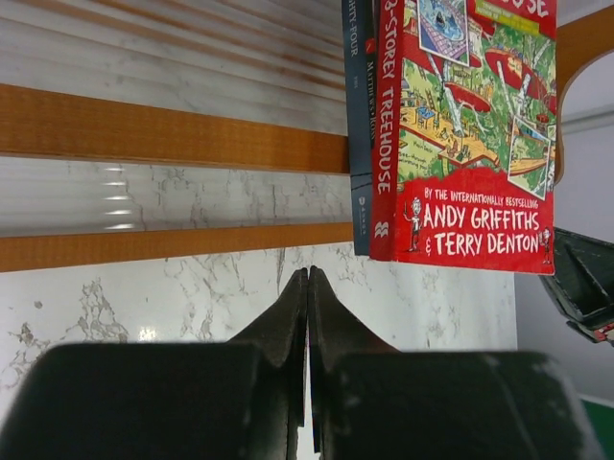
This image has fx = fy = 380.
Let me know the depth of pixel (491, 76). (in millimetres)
That's 193 mm.
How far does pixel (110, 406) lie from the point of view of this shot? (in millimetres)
Roughly 31 mm.
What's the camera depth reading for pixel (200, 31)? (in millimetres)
300 mm.
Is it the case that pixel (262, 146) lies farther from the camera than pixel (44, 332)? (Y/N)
N
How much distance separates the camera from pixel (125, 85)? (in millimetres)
That's 273 mm.
